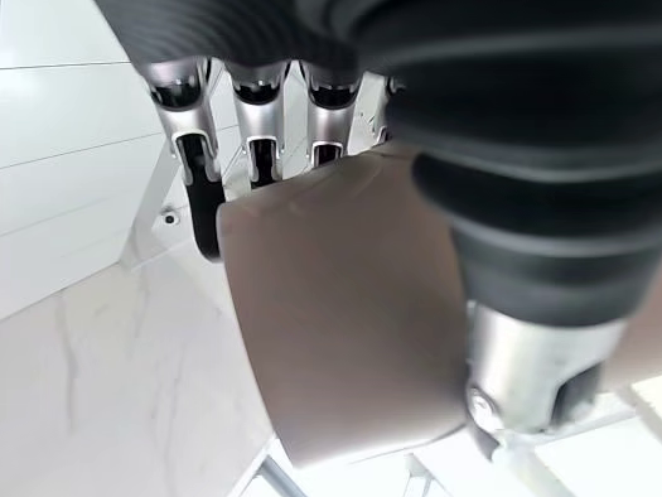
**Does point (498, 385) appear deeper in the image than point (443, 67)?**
yes

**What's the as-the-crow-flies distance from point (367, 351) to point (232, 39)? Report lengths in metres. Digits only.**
0.079

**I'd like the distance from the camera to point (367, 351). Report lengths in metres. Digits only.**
0.093

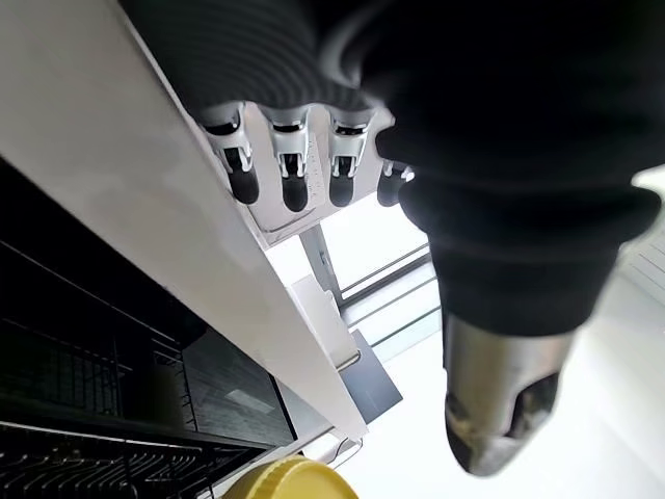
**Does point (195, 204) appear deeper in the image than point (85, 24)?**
yes

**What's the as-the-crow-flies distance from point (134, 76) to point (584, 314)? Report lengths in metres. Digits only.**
0.118

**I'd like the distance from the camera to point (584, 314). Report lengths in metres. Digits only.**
0.063

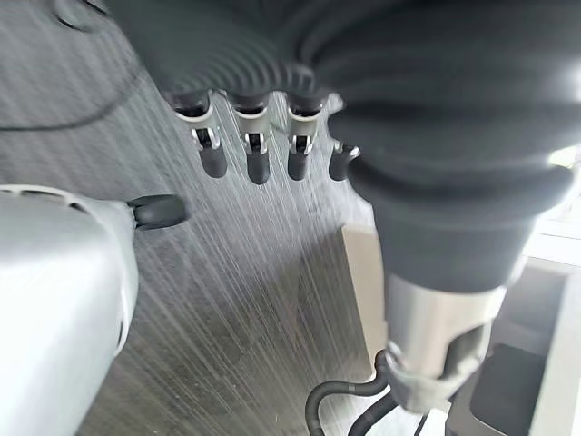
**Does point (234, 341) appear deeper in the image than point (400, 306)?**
yes

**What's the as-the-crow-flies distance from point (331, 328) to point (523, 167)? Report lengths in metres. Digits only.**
1.406

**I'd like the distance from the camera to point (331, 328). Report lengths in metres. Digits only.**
1.363

